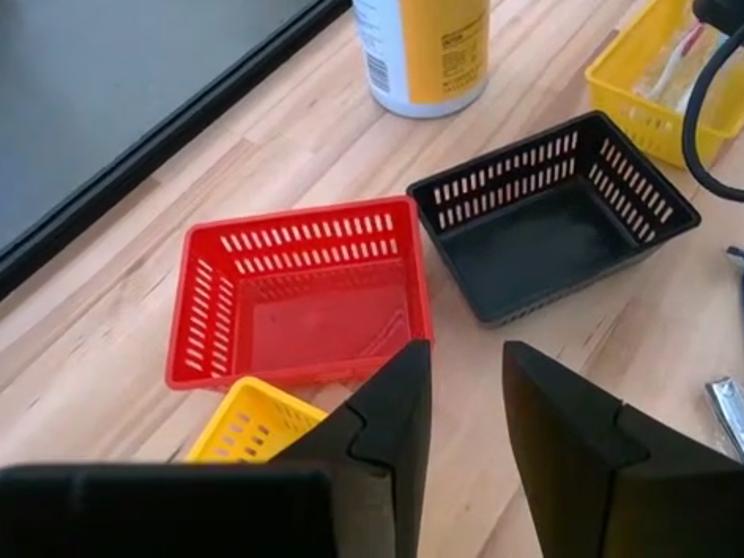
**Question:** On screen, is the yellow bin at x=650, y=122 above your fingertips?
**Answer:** yes

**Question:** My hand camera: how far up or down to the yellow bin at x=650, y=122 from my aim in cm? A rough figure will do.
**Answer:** up: 4 centimeters

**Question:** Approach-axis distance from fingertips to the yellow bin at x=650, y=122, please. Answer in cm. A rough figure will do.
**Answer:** 30 centimeters

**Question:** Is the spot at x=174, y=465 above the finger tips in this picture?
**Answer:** no

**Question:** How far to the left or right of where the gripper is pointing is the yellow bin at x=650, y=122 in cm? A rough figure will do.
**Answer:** right: 16 centimeters

